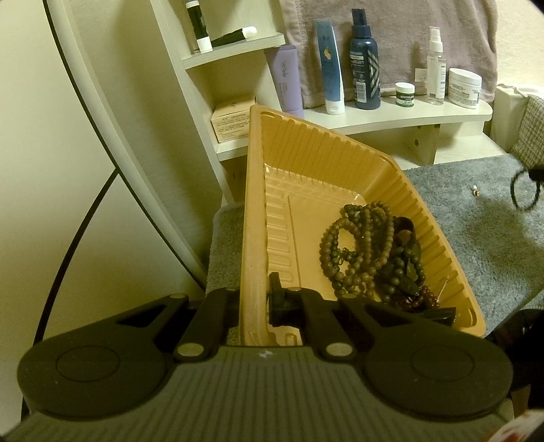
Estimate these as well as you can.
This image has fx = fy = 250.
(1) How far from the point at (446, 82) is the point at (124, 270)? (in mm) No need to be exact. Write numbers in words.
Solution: six hundred fifteen millimetres
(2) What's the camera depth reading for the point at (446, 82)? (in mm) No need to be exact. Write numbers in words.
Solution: three hundred nine millimetres
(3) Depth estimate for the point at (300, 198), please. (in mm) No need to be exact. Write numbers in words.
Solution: two hundred seventy-three millimetres
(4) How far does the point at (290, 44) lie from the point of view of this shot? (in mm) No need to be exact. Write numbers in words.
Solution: two hundred eighty-eight millimetres
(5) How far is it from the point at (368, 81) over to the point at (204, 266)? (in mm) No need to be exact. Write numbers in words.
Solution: five hundred twenty-one millimetres
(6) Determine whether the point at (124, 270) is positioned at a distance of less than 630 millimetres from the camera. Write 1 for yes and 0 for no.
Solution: 1
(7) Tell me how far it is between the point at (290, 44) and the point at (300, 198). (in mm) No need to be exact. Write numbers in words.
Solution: two hundred eighteen millimetres
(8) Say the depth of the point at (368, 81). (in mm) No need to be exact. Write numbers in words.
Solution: two hundred ninety-three millimetres
